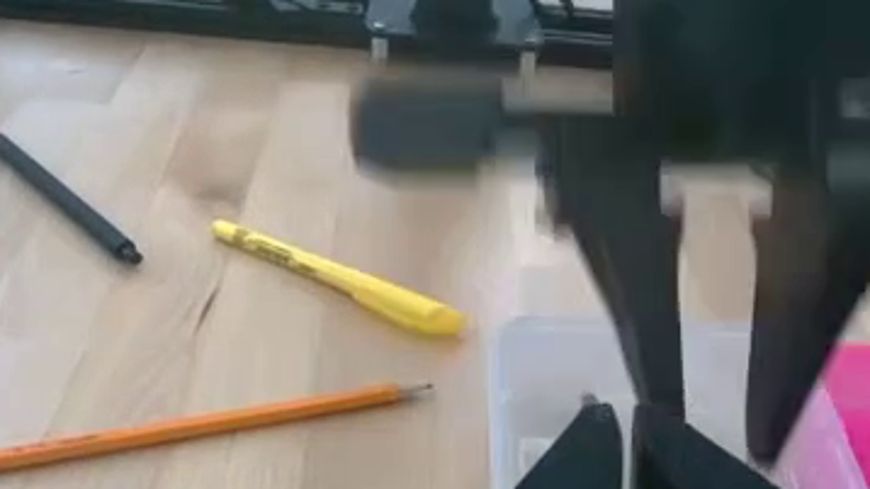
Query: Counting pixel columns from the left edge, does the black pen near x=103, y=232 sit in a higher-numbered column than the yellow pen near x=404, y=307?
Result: no
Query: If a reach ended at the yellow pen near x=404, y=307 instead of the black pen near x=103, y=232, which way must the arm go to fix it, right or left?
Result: left
